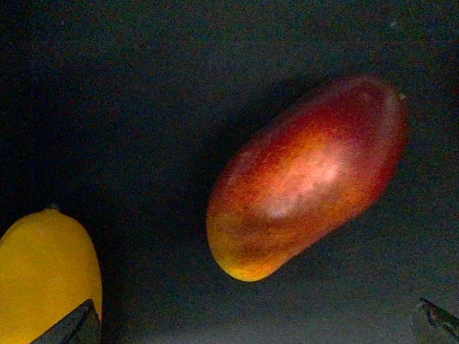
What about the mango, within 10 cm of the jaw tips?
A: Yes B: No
A

